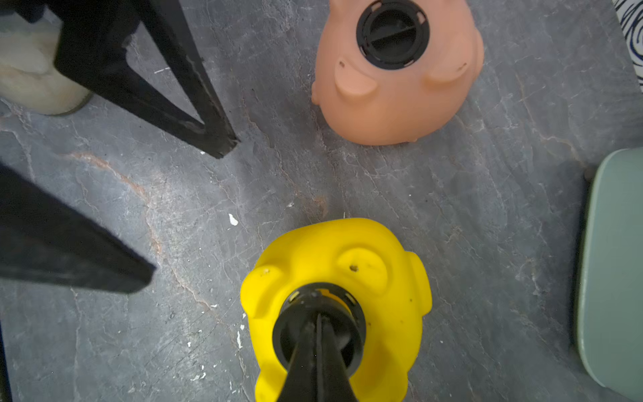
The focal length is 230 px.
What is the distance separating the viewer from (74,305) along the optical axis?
0.184m

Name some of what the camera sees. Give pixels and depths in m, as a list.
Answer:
- round black plug (348,330): 0.093 m
- pale pink piggy bank (396,94): 0.139 m

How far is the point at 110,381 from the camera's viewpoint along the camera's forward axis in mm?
182

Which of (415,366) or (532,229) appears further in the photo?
(532,229)

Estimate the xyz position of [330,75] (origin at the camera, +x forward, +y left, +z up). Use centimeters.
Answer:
(14.7, -1.0, 7.6)

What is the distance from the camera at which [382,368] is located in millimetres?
110

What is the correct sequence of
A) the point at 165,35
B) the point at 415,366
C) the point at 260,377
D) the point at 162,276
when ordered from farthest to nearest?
1. the point at 415,366
2. the point at 162,276
3. the point at 260,377
4. the point at 165,35

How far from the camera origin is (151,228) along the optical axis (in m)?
0.197

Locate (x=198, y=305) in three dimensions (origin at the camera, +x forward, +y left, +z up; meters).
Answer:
(0.196, 0.101, -0.085)

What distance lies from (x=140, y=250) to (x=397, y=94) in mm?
232

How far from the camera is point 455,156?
24.1 centimetres

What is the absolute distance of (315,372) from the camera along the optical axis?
0.215 ft

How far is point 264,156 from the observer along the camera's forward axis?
0.705 ft

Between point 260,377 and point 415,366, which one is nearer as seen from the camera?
point 260,377

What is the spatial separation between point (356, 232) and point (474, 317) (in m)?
0.191

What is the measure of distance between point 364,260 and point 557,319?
283 millimetres

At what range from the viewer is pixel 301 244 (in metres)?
0.130
